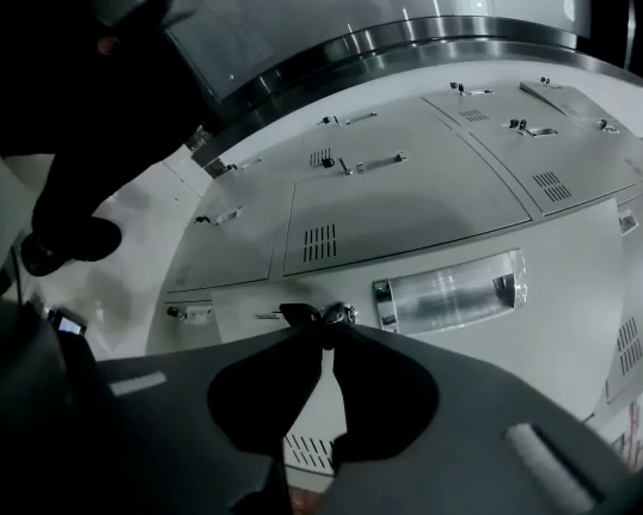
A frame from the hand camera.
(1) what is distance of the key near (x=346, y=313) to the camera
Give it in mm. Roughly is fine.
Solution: approximately 127 mm
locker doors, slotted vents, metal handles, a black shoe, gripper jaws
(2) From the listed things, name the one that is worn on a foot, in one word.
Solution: Shoe
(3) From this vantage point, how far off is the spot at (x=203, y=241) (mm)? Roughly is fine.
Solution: approximately 496 mm
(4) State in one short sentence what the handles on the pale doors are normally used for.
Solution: They are used for pulling the doors open and closed.
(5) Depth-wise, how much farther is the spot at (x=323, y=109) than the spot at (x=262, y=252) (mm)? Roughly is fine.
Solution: approximately 197 mm
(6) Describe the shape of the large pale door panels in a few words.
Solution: Flat and roughly rectangular
